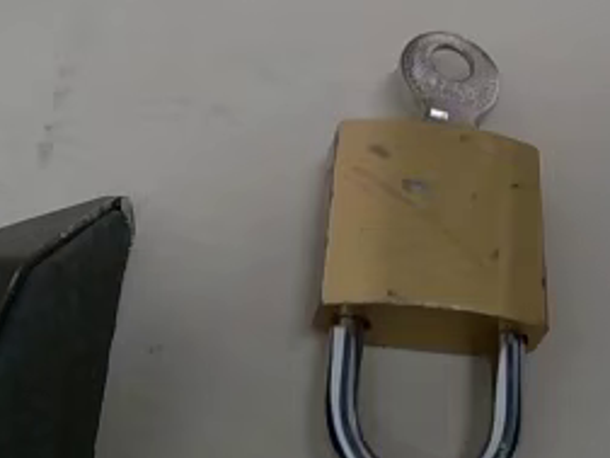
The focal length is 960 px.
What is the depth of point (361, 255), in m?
0.094
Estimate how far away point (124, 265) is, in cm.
9.9
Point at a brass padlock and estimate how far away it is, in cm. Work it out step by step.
Location: (436, 253)
Opposite edges: (323, 270), (543, 270)
Size in the image = 543 − 323 = 220 px
Real size ≈ 2.2 cm
Distance from the camera = focal length × real size / size in the image = 960 × 2.2 / 220 = 9.6 cm
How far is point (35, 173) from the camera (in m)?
0.107
